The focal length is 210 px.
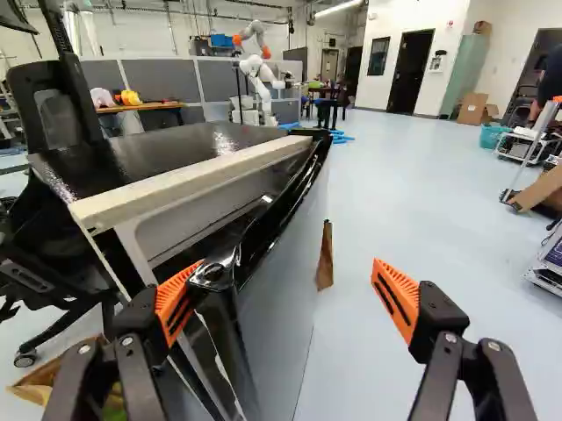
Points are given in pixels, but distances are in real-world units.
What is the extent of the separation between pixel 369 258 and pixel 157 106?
263.8cm

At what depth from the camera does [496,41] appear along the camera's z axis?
4.559m

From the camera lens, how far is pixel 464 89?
5265 mm

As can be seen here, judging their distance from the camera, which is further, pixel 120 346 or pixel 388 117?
pixel 388 117

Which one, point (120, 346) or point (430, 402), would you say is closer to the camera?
point (430, 402)

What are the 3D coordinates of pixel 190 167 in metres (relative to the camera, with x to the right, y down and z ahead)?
(-0.141, -0.074, 0.297)

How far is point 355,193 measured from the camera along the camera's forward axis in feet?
6.614

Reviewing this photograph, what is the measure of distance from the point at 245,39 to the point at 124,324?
4043 mm

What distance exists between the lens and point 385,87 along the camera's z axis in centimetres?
653.7

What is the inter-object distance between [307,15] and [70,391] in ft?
29.695

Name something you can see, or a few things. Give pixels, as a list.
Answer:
- door [276,319]

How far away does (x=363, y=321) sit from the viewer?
933 millimetres

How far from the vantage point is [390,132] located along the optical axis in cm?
448.9

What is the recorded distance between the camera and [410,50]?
5730 mm

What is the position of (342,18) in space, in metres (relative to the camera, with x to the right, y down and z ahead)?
(1.660, -6.437, 6.537)

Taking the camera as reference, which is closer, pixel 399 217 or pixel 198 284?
pixel 198 284

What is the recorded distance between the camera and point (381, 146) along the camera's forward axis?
3520 mm

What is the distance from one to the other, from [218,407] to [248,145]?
0.580 m
